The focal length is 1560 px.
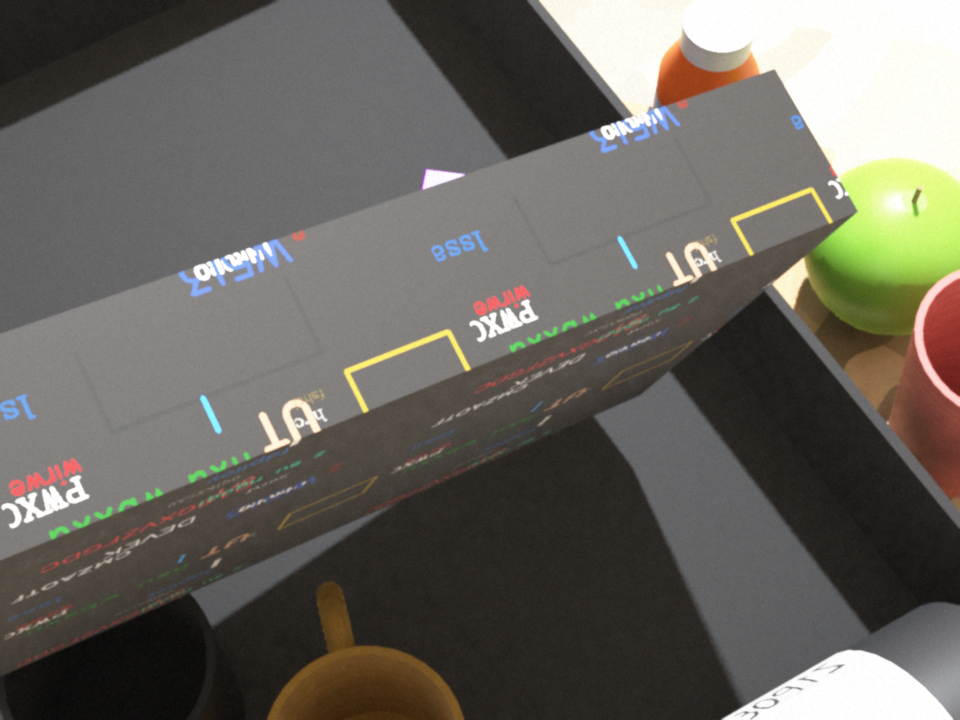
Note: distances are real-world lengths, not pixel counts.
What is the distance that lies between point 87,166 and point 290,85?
0.343 feet

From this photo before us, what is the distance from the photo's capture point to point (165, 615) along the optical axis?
60.0 cm

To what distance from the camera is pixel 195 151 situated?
0.740m

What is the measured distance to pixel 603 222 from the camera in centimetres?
46.1

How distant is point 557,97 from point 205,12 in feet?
0.630

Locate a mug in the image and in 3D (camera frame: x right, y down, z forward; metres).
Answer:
[361,678], at (-0.043, 0.116, 0.570)

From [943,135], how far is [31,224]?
0.432 meters

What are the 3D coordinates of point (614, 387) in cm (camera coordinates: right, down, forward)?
(5.1, 1.0, 59.0)

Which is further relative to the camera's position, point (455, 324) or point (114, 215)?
point (114, 215)

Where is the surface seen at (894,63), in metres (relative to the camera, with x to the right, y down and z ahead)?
(0.204, -0.146, 0.768)

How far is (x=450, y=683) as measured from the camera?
2.035 feet

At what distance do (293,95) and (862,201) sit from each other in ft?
0.912

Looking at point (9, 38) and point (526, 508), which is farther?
point (9, 38)

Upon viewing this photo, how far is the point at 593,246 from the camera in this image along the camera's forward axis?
0.457 m

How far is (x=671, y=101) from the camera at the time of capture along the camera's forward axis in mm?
664

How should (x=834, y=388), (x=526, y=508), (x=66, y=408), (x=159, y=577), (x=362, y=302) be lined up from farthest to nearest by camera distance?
(x=526, y=508), (x=834, y=388), (x=159, y=577), (x=362, y=302), (x=66, y=408)

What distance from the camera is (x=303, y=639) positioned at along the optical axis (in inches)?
24.76

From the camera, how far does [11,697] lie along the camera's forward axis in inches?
21.55
